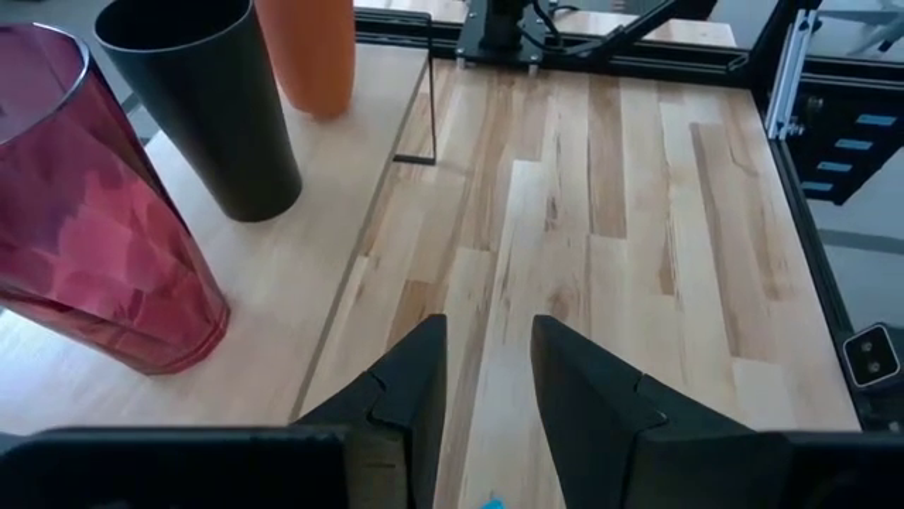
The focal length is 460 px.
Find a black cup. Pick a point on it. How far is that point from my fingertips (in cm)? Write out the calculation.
Where the fingertips would meet: at (497, 338), depth ~ 11.0 cm
Black cup: at (187, 50), depth ~ 21.0 cm
Ahead = object depth - fingertip depth = 21.0 - 11.0 = 10.0 cm
Right of the fingertips ~ -13.5 cm
Down from the fingertips ~ -11.6 cm
Total distance = sqrt(ahead**2 + right**2 + down**2) = sqrt(10.0**2 + (-13.5)**2 + (-11.6)**2) = 20.4 cm
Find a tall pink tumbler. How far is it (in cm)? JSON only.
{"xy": [105, 273], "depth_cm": 18.7}
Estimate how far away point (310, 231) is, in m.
0.31
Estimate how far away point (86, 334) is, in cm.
20.1
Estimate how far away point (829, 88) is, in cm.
63.9
